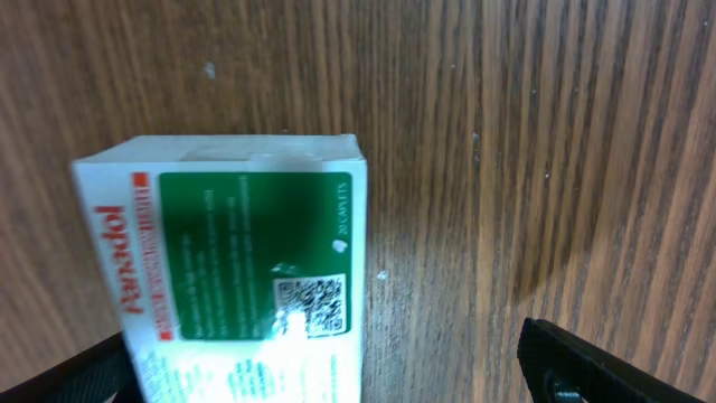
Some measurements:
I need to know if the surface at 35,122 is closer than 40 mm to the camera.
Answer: No.
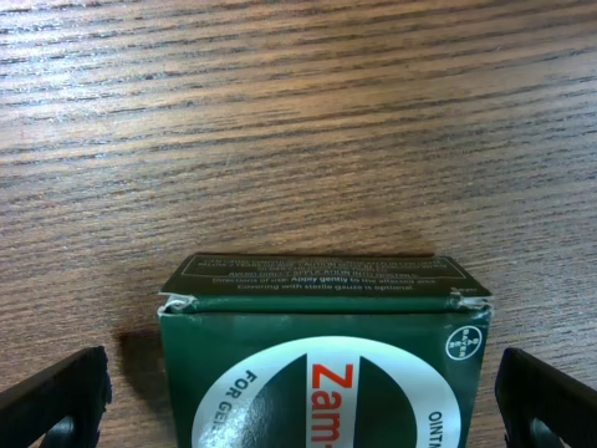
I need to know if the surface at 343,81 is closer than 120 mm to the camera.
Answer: Yes.
